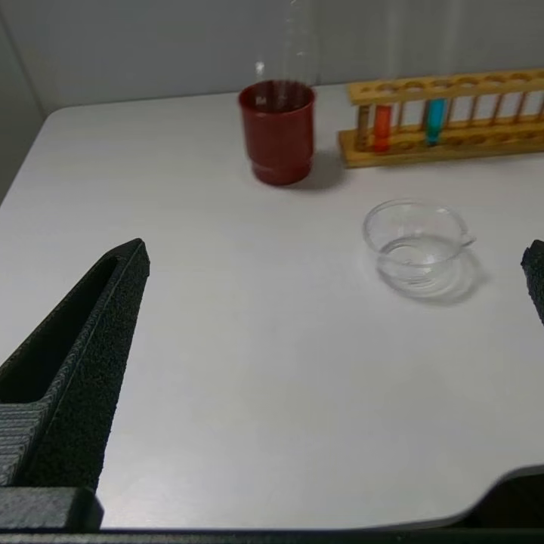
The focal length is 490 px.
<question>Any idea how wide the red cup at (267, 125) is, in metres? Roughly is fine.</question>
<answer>Roughly 0.07 m.</answer>
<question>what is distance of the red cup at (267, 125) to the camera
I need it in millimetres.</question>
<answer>That's 488 mm.</answer>
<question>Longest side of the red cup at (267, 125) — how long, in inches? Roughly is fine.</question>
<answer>About 4 in, I think.</answer>
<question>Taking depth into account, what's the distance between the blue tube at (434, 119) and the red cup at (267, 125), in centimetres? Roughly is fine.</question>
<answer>Close to 19 cm.</answer>
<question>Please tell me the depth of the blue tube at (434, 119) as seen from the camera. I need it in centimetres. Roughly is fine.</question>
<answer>The blue tube at (434, 119) sits about 54 cm away.</answer>
